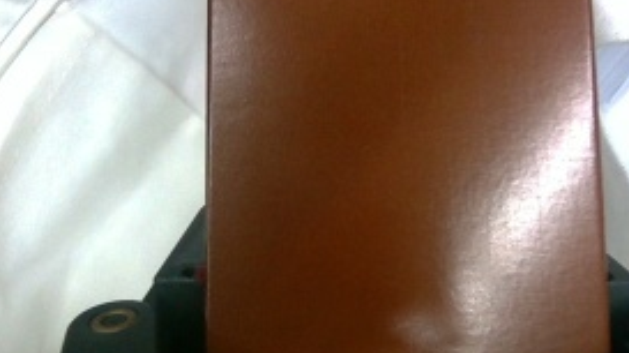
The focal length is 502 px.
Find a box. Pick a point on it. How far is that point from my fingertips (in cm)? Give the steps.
Where the fingertips would meet: pixel (372, 226), depth ~ 11.2 cm
Box: pixel (404, 206), depth ~ 7.2 cm
Ahead = object depth - fingertip depth = 7.2 - 11.2 = -4.0 cm
Right of the fingertips ~ 0.1 cm
Down from the fingertips ~ -0.3 cm
Straight-line distance = sqrt(ahead**2 + right**2 + down**2) = sqrt((-4.0)**2 + 0.1**2 + (-0.3)**2) = 4.0 cm
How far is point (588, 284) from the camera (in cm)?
7.1
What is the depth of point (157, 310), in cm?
7.7
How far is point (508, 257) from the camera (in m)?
0.071
